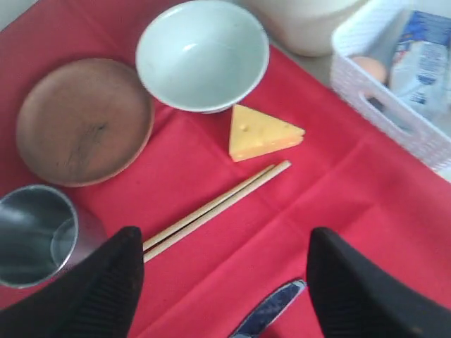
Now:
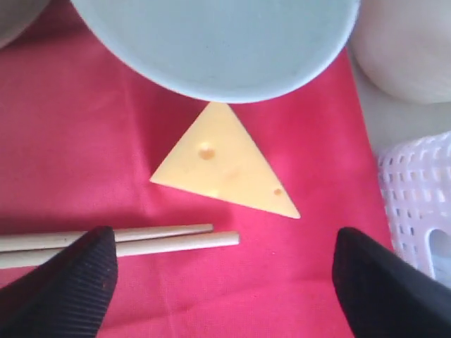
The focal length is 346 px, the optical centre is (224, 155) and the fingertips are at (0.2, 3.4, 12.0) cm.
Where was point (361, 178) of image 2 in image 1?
[325, 99]
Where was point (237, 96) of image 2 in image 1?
[239, 94]
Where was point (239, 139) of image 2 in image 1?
[254, 114]
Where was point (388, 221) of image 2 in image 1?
[353, 108]
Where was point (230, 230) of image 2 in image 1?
[282, 161]
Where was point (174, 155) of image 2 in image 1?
[232, 138]
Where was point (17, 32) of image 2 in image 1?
[149, 133]
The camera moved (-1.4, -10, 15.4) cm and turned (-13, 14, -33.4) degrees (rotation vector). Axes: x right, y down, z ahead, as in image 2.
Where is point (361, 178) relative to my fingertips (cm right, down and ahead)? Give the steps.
In image 1: (325, 99)
Lens distortion: small
Without the rotation = (325, 99) rotated by (13, -14, 33.4) degrees = (281, 66)
Disparity in y = 66 - 178 = -112 px
Pixels from centre = 66 - 155 = -89 px
Depth = (focal length * move down - pixels from centre * move ahead) / disparity = (346 * (-10) - (-89) * 15.4) / (-112) = (-3460 - (-1370.6)) / (-112) = -2089.4 / (-112) = 18.7 cm
Right of the camera = (x - centre x) * depth / focal length = (361 - 224) * 18.7 / 346 = 7.4 cm
Down from the camera = (y - centre y) * depth / focal length = (178 - 155) * 18.7 / 346 = 1.2 cm
From the fingertips = (right, down, depth) - fingertips = (7.4, 1.2, 18.7) - (0.2, 3.4, 12.0) = (7.2, -2.2, 6.7) cm
Would the fingertips close on that exact spot? no
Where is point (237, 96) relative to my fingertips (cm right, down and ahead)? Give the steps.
In image 1: (239, 94)
Lens distortion: small
Without the rotation = (239, 94) rotated by (13, -14, 33.4) degrees = (214, 7)
Disparity in y = 7 - 96 = -89 px
Pixels from centre = 7 - 155 = -148 px
Depth = (focal length * move down - pixels from centre * move ahead) / disparity = (346 * (-10) - (-148) * 15.4) / (-89) = (-3460 - (-2279.2)) / (-89) = -1180.8 / (-89) = 13.3 cm
Right of the camera = (x - centre x) * depth / focal length = (237 - 224) * 13.3 / 346 = 0.5 cm
Down from the camera = (y - centre y) * depth / focal length = (96 - 155) * 13.3 / 346 = -2.3 cm
From the fingertips = (right, down, depth) - fingertips = (0.5, -2.3, 13.3) - (0.2, 3.4, 12.0) = (0.3, -5.7, 1.3) cm
Would the fingertips close on that exact spot? no
